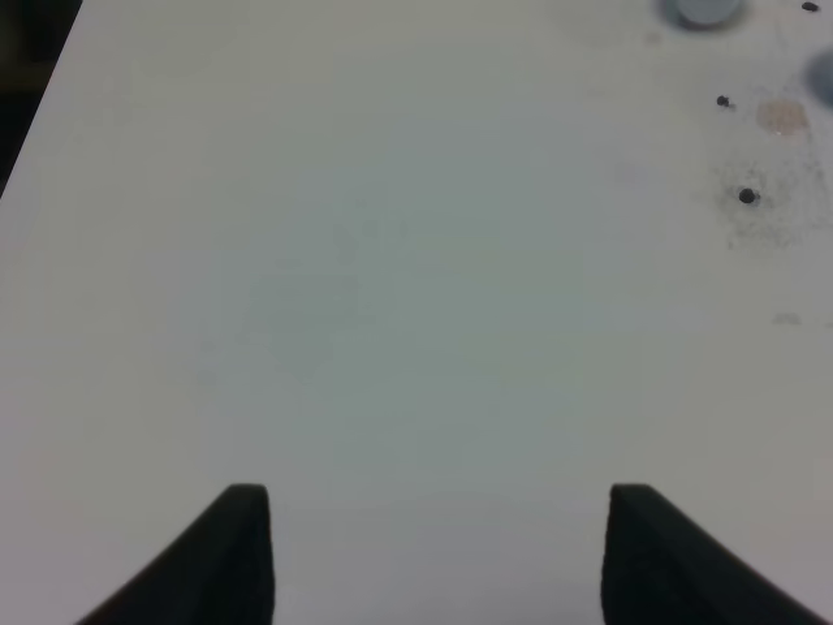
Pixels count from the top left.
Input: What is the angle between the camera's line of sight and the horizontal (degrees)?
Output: 56
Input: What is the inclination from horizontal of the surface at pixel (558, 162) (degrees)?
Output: 0
